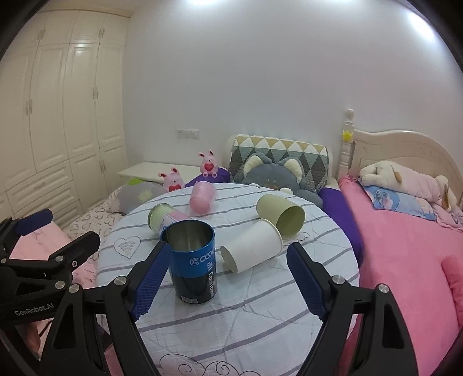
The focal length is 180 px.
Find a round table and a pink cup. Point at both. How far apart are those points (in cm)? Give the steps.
Round table: at (231, 318), depth ≈ 19.8 cm
Pink cup: at (202, 198), depth ≈ 42.2 cm
Difference in the image plane ≈ 17.1 cm
Depth difference = 42.2 − 19.8 = 22.4 cm
Total distance = √(difference in the image plane² + depth difference²) = √(17.1² + 22.4²) = 28.2 cm
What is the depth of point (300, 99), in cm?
100.7
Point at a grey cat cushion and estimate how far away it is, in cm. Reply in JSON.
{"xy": [272, 173], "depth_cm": 98.6}
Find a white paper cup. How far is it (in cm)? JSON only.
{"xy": [252, 250], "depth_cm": 26.2}
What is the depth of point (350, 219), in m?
0.65
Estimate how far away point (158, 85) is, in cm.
134.3
